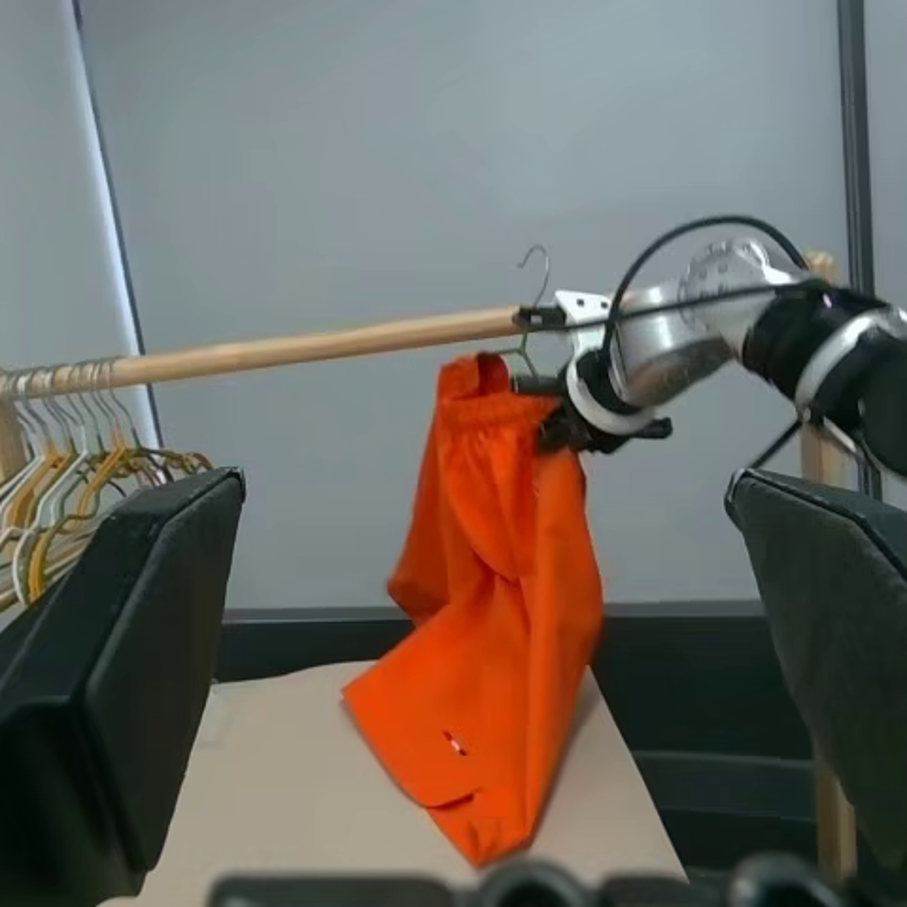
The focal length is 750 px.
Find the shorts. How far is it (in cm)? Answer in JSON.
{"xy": [503, 605], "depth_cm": 58.3}
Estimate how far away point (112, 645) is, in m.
0.064
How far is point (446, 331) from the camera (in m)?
0.660
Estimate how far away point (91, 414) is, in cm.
67.9
